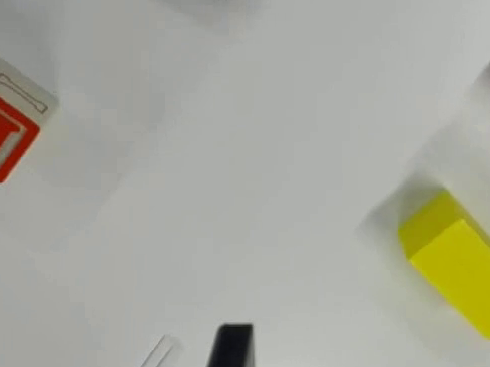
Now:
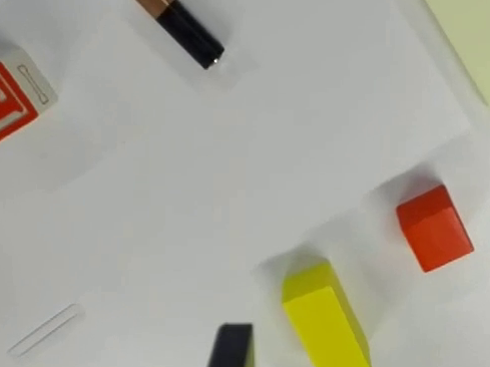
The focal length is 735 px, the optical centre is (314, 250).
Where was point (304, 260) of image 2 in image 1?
[416, 196]
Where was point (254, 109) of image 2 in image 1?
[297, 28]
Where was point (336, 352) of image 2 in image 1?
out of view
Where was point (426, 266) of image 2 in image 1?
out of view
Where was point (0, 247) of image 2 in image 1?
[59, 298]
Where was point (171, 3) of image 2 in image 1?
out of view
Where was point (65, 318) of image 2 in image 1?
[161, 355]
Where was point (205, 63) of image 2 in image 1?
out of view
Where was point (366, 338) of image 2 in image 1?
out of view
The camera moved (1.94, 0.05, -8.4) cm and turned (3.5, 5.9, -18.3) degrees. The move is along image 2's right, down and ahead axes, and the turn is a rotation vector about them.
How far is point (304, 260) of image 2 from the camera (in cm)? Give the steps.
Same point in image 1: (416, 196)
Lens distortion: small
With the camera's turn undone = (416, 196) rotated by (-3.5, -5.9, 18.3) degrees = (345, 263)
Shift in x = 345 - 304 = 41 px
Pixels from centre = 345 - 314 = 31 px
Depth = (focal length * move right - pixels from centre * move ahead) / shift = (735 * 1.94 - 31 * (-8.4)) / 41 = (1425.9 - (-260.4)) / 41 = 1686.3 / 41 = 41.1 cm
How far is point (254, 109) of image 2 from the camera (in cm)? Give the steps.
Same point in image 1: (297, 28)
Lens distortion: small
With the camera's turn undone = (297, 28) rotated by (-3.5, -5.9, 18.3) degrees = (286, 69)
Shift in y = 69 - 109 = -40 px
Pixels from centre = 69 - 250 = -181 px
Depth = (focal length * move down - pixels from centre * move ahead) / shift = (735 * 0.05 - (-181) * (-8.4)) / (-40) = (36.75 - 1520.4) / (-40) = -1483.65 / (-40) = 37.1 cm
